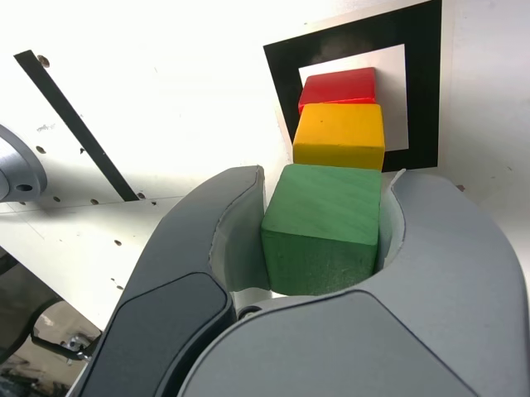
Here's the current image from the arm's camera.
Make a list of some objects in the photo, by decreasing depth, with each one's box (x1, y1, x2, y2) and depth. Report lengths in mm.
1. red block: [298, 68, 376, 113], 177 mm
2. yellow block: [293, 103, 385, 170], 146 mm

